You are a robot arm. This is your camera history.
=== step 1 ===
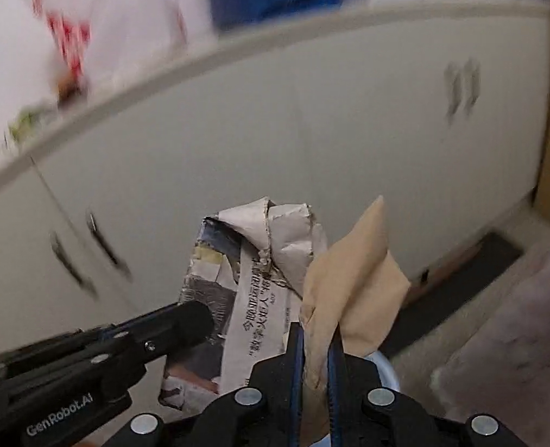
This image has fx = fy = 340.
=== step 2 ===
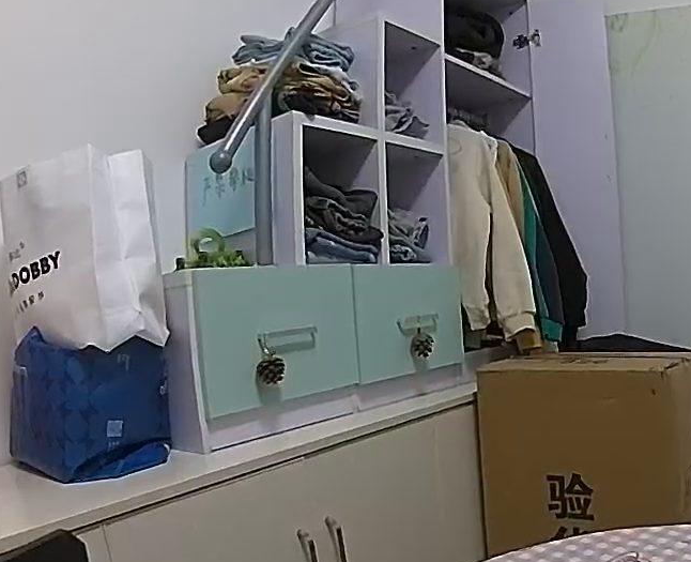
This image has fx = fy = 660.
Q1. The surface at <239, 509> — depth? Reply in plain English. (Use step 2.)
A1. Approximately 96.0 centimeters.

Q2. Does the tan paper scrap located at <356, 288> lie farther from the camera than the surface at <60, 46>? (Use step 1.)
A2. no

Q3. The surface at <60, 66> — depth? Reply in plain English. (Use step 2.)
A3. The depth is 125.9 centimeters.

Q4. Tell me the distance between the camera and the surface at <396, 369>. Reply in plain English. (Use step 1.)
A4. About 75.7 centimeters from the camera.

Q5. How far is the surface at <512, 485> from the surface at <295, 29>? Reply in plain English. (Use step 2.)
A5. Around 108.2 centimeters.

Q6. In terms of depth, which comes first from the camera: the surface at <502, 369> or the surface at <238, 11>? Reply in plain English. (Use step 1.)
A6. Closer: the surface at <502, 369>

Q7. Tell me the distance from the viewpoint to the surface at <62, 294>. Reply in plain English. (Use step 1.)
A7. Maybe 46.8 centimeters.

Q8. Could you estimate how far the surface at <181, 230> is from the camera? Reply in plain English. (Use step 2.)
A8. Its depth is about 147.6 centimeters.

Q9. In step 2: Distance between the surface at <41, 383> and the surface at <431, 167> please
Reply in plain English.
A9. Just about 105.3 centimeters.

